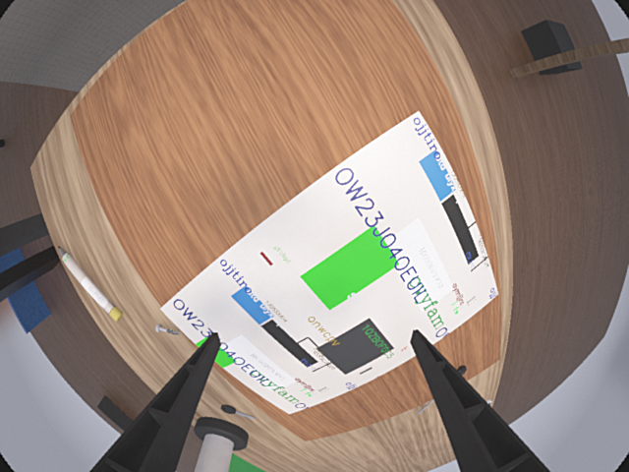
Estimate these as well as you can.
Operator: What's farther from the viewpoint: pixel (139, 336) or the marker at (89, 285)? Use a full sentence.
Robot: Seen from the camera, of pixel (139, 336) and the marker at (89, 285) the further one is pixel (139, 336).
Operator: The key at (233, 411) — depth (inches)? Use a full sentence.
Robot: From where the picture was taken, the key at (233, 411) is about 9.9in away.
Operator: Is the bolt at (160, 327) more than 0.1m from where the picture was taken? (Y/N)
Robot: Y
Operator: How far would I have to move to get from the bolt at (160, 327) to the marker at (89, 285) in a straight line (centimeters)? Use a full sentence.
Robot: The distance of the bolt at (160, 327) from the marker at (89, 285) is about 10.8cm.
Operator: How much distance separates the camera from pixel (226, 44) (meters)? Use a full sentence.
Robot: From the lens, pixel (226, 44) is about 0.134m away.
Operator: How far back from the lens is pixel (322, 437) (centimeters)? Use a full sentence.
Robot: Along the camera's viewing axis, pixel (322, 437) is 27.6cm out.
